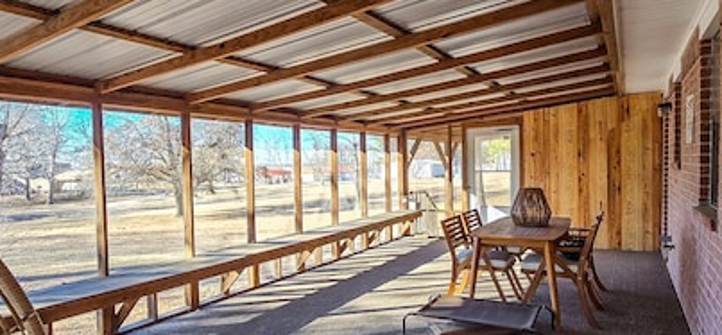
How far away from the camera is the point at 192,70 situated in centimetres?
407

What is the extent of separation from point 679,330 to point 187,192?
427cm

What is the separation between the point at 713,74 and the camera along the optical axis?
3464mm

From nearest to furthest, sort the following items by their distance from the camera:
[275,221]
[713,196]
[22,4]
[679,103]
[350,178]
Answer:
[22,4]
[713,196]
[679,103]
[275,221]
[350,178]

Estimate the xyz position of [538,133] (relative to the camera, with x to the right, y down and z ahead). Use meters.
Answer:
(2.68, -0.51, 7.85)

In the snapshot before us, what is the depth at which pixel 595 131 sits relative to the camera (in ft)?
24.1

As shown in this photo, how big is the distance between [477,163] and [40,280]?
6602mm

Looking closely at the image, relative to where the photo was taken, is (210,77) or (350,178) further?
(350,178)

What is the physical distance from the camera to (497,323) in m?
3.32

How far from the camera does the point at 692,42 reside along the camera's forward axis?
391 centimetres

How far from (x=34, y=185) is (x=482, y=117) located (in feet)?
21.1

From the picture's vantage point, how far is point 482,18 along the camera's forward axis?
3456 millimetres

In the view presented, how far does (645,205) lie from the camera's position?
699 cm

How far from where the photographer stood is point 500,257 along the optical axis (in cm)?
460

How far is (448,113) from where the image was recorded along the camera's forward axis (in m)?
8.13

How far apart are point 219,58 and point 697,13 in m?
3.28

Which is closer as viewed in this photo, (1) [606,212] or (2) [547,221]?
(2) [547,221]

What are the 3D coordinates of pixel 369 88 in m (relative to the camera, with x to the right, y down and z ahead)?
(0.09, -0.86, 5.63)

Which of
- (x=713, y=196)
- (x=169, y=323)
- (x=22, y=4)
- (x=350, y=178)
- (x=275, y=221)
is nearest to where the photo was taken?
(x=22, y=4)

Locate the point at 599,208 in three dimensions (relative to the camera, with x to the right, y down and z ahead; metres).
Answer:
(3.36, 0.59, 7.30)

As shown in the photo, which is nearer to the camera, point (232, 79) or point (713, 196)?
point (713, 196)

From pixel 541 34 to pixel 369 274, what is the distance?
317 centimetres

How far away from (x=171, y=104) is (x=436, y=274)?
11.0 ft
